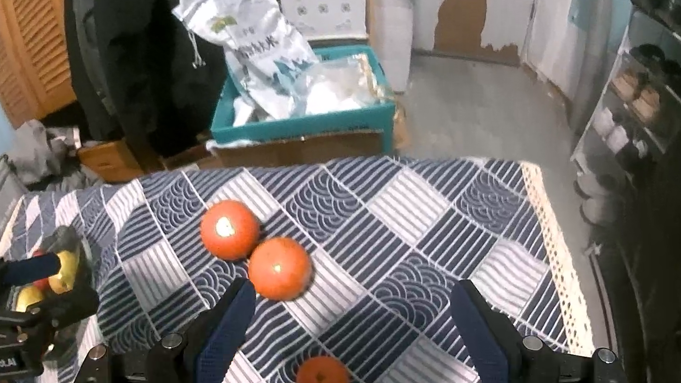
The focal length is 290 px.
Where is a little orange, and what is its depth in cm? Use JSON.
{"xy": [277, 264], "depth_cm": 25.9}
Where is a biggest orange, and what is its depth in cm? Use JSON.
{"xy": [228, 228], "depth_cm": 28.2}
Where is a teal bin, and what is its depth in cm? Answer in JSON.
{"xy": [369, 118], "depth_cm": 51.0}
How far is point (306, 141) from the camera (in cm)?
52.6
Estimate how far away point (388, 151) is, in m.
0.59
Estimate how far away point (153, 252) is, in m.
0.30
